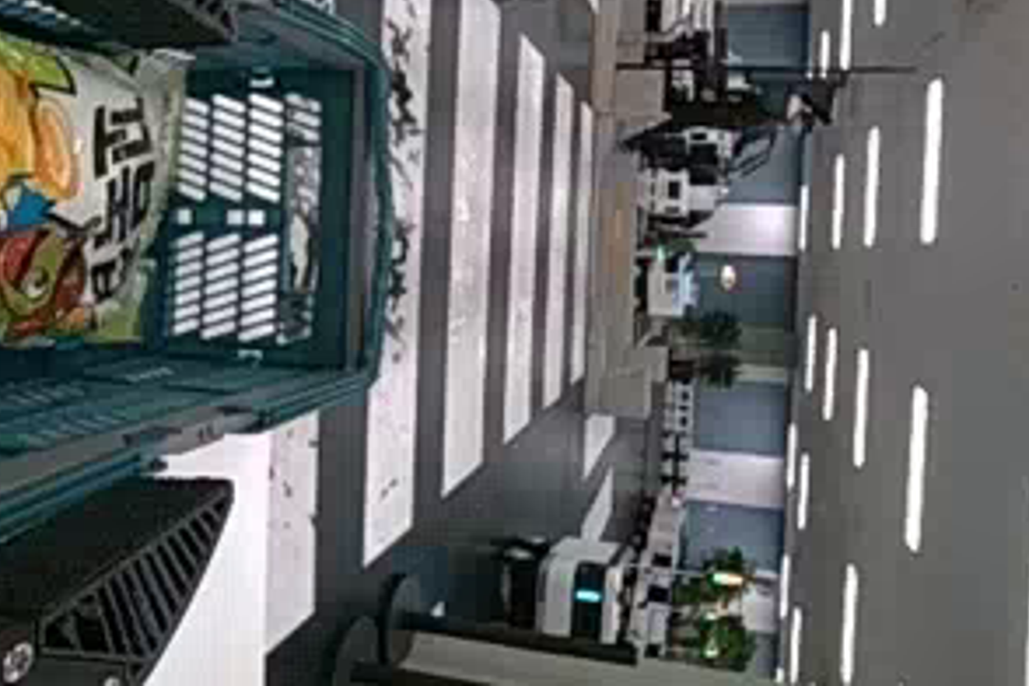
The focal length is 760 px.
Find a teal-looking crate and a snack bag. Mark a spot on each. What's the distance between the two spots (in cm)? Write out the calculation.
Teal-looking crate: pixel (19, 428), depth ≈ 30.5 cm
Snack bag: pixel (29, 127), depth ≈ 33.1 cm
Difference across the image ≈ 12.7 cm
Depth difference = 33.1 - 30.5 = 2.6 cm
Total distance = sqrt(difference across the image^2 + depth difference^2) = sqrt(12.7^2 + 2.6^2) = 13.0 cm
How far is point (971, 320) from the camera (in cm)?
481.7
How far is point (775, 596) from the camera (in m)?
12.364
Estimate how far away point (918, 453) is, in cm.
573.0
